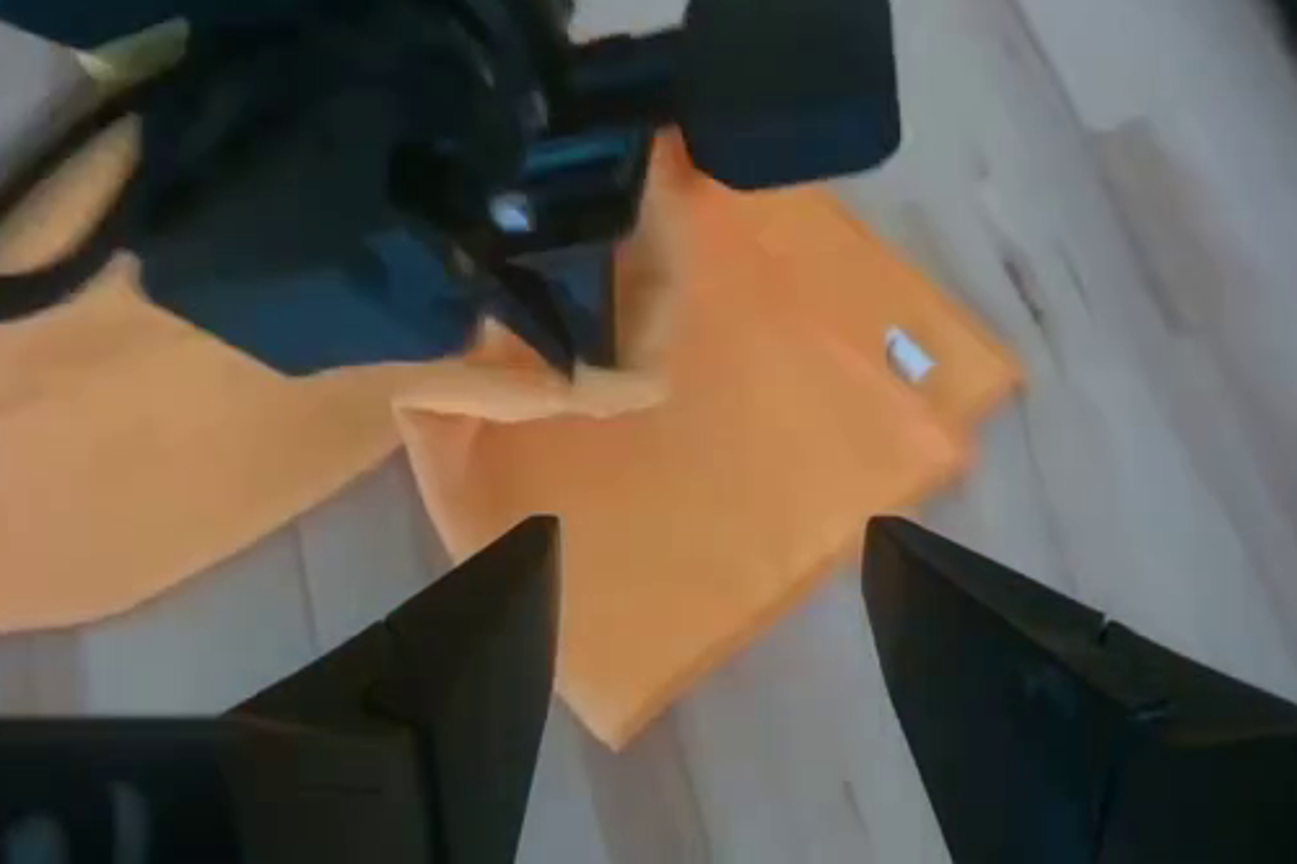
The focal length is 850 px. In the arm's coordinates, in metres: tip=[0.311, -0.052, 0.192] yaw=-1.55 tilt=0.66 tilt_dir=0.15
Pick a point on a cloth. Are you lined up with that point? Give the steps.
Cloth: at (79, 450)
Where the gripper would land, going straight down: (721, 616)
Offset right in the picture ≈ -0.246 m
Offset up in the picture ≈ 0.063 m
Picture right, in the arm's axes = (cos(yaw), sin(yaw)) = (cos(-1.55), sin(-1.55)) = (0.021, -1.000)
Picture up, in the arm's axes = (-sin(yaw), cos(yaw)) = (1.000, 0.021)
Move = offset right · picture right + offset up · picture up = -0.246 · (0.021, -1.000) + 0.063 · (1.000, 0.021) = (0.058, 0.247) m
Target = tip + move = (0.311, -0.052) + (0.058, 0.247) = (0.369, 0.195) m
Length of the move = √(0.058² + 0.247²) = 0.254 m
Lined up (within 0.02 m)? 0.254 ≥ 0.02, so no
